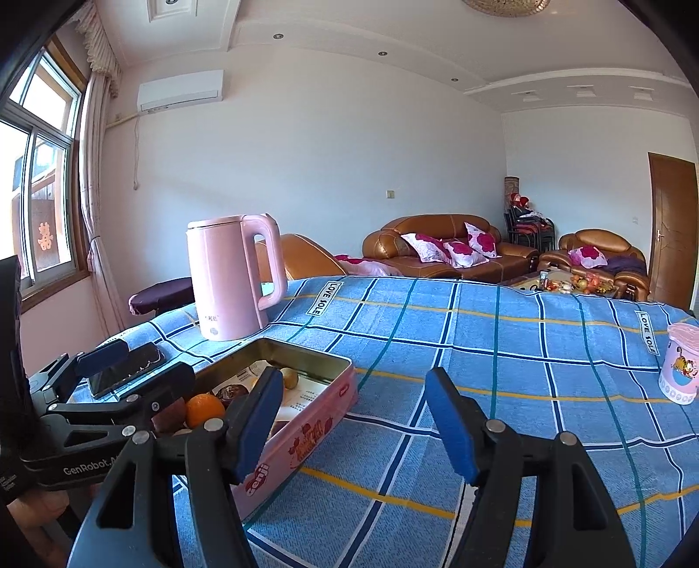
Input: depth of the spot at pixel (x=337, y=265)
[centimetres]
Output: Its depth is about 126.2 cm.
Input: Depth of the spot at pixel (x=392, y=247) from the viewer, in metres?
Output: About 2.444 m.
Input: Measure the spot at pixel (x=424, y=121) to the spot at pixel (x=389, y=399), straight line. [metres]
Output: They're about 3.478 m apart.
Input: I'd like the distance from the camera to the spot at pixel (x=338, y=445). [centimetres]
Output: Depth: 22.1 cm.
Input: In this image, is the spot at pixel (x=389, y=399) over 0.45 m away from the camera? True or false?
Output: false
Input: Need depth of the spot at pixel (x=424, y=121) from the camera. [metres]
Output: Roughly 2.708 m from the viewpoint.
